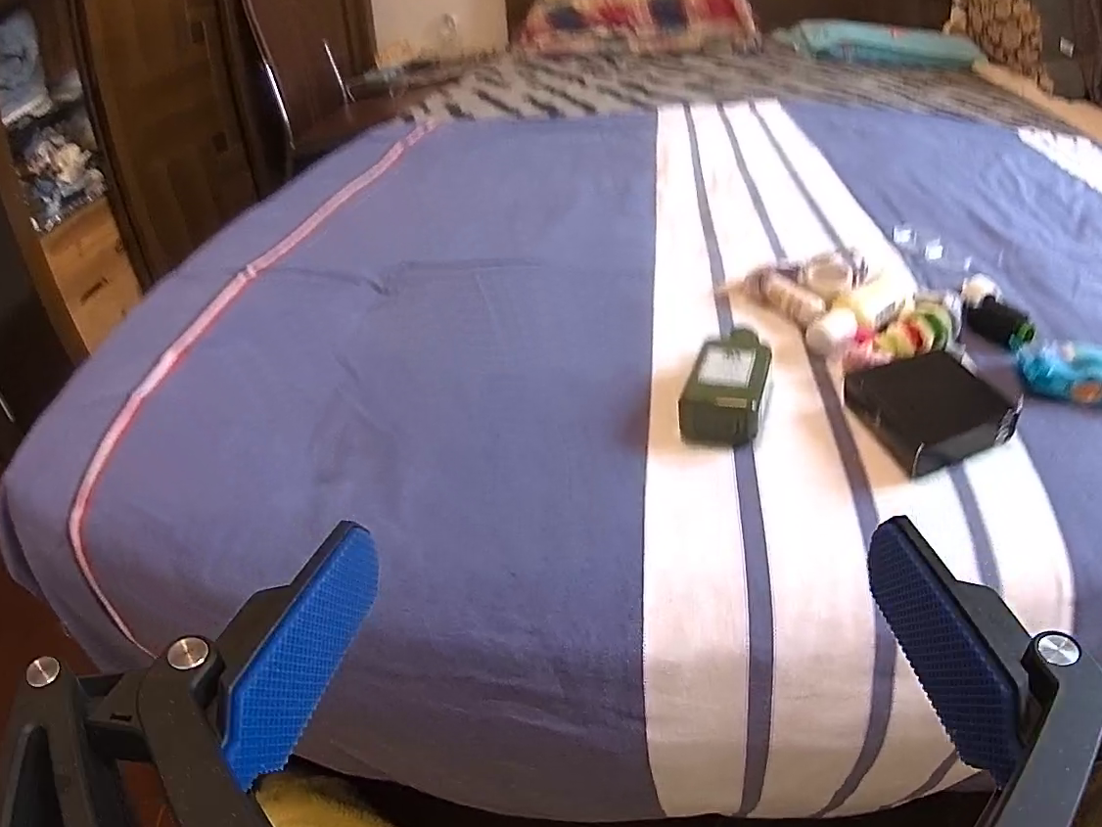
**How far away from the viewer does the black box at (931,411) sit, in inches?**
about 10.7 in

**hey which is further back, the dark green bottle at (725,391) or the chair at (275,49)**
the chair

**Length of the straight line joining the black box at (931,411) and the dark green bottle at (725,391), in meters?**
about 0.106 m

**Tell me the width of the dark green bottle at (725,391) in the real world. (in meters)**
about 0.041 m

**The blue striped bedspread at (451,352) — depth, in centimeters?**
about 38.5 cm

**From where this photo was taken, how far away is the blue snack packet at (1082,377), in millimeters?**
about 286 mm

